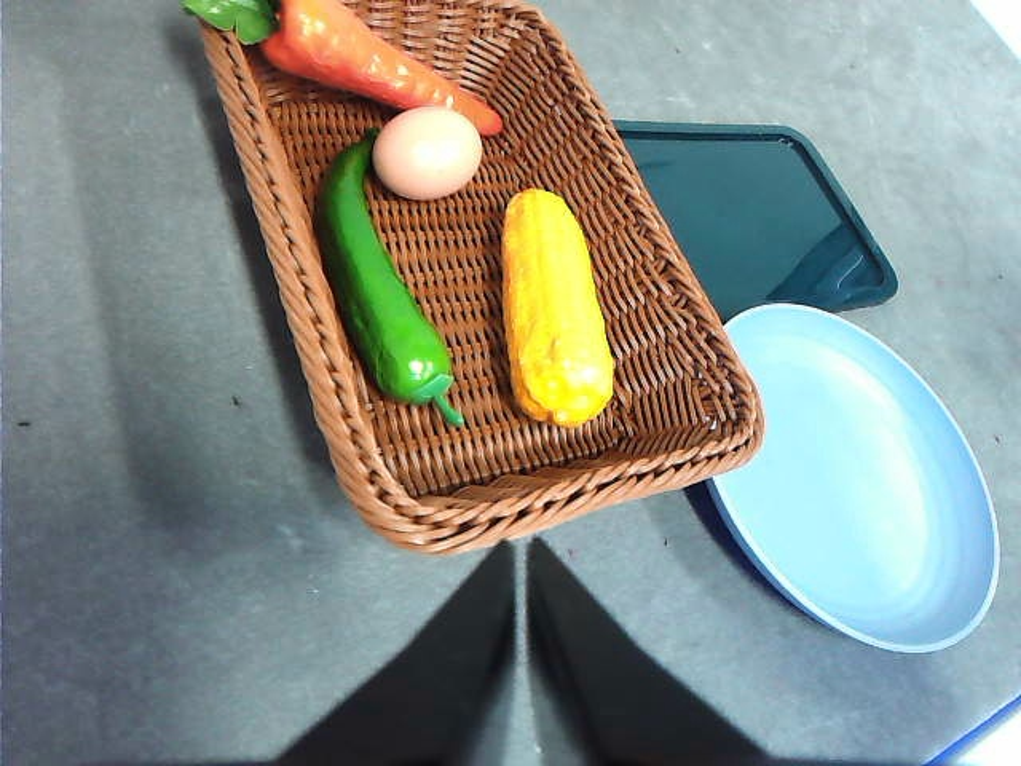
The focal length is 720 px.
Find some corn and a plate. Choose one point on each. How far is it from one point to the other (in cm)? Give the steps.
Corn: at (562, 363), depth ~ 30.7 cm
Plate: at (859, 506), depth ~ 42.0 cm
Difference across the image ~ 19.4 cm
Depth difference = 42.0 - 30.7 = 11.3 cm
Distance = sqrt(difference across the image**2 + depth difference**2) = sqrt(19.4**2 + 11.3**2) = 22.5 cm
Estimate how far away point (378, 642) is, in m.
0.285
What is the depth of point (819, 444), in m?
0.432
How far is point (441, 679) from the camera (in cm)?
7.9
